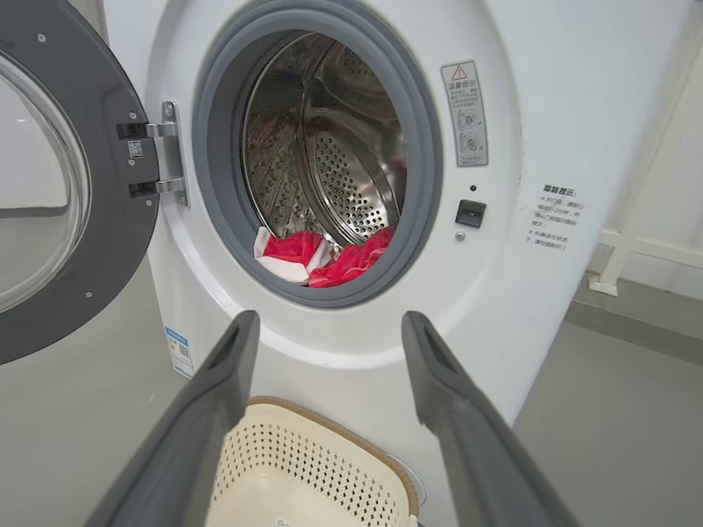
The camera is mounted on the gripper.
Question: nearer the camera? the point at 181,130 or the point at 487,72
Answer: The point at 487,72

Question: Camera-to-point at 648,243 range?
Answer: 109.6cm

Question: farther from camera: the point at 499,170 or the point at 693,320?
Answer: The point at 693,320

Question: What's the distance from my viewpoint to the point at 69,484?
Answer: 50.2cm

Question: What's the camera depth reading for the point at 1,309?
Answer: 39.0cm

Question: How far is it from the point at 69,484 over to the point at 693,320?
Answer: 149.2cm

